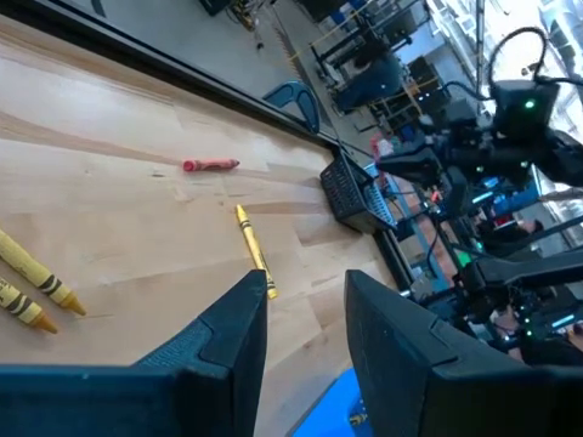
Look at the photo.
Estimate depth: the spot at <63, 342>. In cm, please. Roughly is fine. It's about 18 cm away.
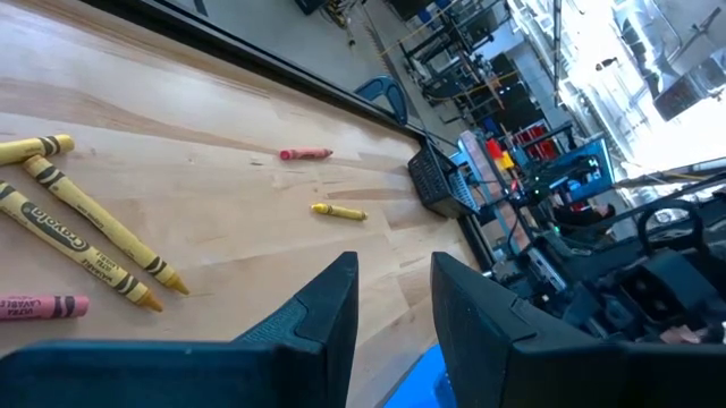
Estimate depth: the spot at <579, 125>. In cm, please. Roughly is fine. It's about 423 cm away.
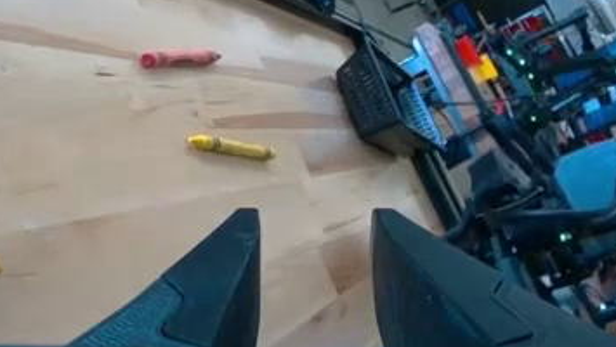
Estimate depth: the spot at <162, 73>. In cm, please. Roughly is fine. It's about 34 cm away.
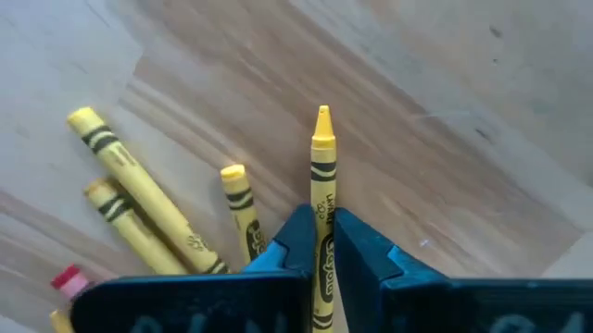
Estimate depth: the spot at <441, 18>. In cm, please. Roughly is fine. It's about 10 cm away.
